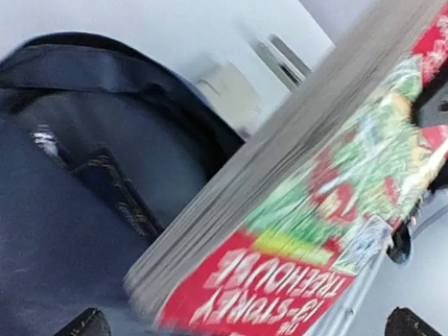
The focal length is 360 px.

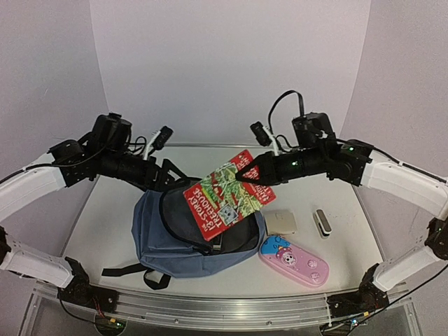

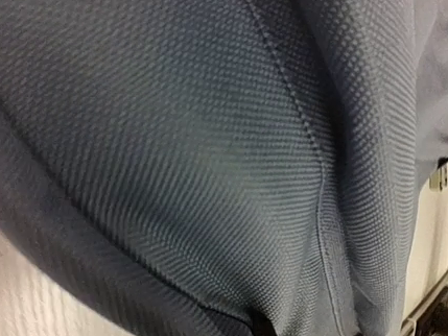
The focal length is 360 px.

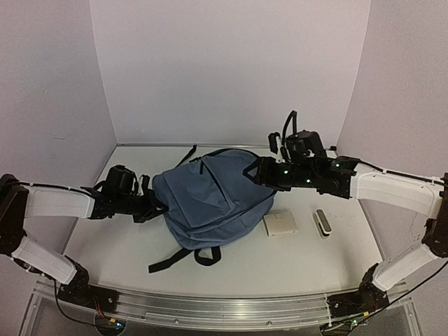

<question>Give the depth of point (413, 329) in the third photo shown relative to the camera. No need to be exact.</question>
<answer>0.45 m</answer>
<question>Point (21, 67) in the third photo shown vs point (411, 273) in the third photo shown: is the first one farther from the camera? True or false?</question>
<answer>false</answer>
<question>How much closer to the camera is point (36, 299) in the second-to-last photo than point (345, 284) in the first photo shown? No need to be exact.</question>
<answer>0.08 m</answer>
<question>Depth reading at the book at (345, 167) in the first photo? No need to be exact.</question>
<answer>0.15 m</answer>
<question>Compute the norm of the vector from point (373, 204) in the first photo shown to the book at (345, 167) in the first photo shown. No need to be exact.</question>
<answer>0.04 m</answer>
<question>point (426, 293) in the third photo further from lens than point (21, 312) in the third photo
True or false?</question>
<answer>true</answer>
